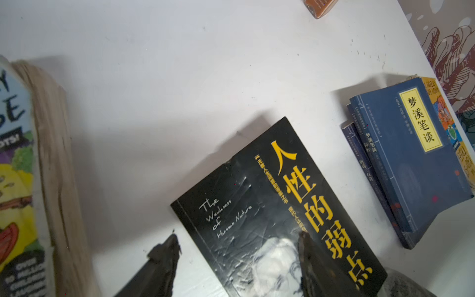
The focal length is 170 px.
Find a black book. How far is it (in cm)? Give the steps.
Location: (266, 197)
Endpoints: (218, 278), (338, 200)
Apparent span = √((338 - 218)² + (278 - 200)²) = 143 px
Actual span ≈ 14.7 cm
Distance from the camera = focal length · actual span / apparent span = 170 · 14.7 / 143 = 17.5 cm
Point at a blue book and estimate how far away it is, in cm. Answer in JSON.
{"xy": [419, 172], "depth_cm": 23.9}
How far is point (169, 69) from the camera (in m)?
0.188
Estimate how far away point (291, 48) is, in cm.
25.8
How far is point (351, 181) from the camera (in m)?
0.239
